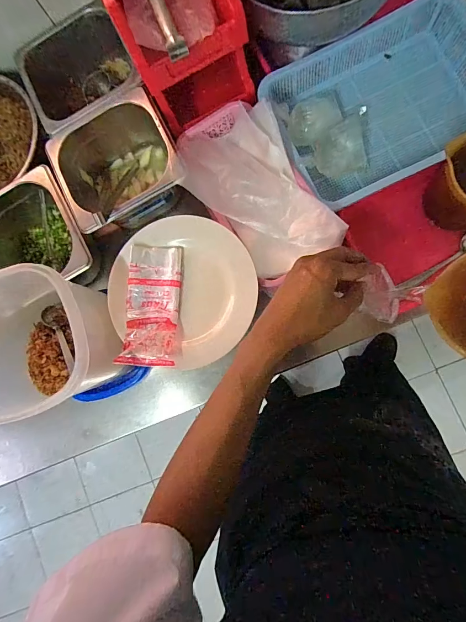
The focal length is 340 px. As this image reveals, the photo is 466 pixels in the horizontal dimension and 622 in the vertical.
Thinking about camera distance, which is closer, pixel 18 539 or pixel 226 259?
pixel 226 259

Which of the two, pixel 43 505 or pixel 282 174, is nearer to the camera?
pixel 282 174

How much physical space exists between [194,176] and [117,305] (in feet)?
0.685

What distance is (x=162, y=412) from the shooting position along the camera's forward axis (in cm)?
53.5

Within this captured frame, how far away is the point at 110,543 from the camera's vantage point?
28.5 centimetres

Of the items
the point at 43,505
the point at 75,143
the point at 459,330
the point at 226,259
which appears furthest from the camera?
the point at 43,505

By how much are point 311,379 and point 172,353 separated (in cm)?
95.8

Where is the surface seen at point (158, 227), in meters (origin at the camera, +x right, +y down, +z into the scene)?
(-0.097, -0.109, 0.441)

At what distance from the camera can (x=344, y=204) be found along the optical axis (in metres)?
0.457

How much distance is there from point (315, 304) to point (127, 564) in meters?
0.271

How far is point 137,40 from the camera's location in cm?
37.7

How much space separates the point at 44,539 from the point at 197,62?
5.922ft

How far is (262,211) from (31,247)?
40.5cm

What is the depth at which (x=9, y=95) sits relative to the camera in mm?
533

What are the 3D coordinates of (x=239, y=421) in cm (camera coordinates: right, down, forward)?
(0.6, 10.7, 32.6)

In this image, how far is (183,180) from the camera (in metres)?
0.456

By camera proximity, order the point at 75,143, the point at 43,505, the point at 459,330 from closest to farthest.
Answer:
the point at 459,330, the point at 75,143, the point at 43,505

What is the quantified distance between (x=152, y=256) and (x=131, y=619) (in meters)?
0.358

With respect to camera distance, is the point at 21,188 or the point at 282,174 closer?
the point at 282,174

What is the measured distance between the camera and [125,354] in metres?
0.428

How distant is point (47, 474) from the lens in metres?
1.461

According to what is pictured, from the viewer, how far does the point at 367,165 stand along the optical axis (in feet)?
1.671

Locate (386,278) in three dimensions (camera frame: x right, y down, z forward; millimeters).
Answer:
(177, -37, 389)
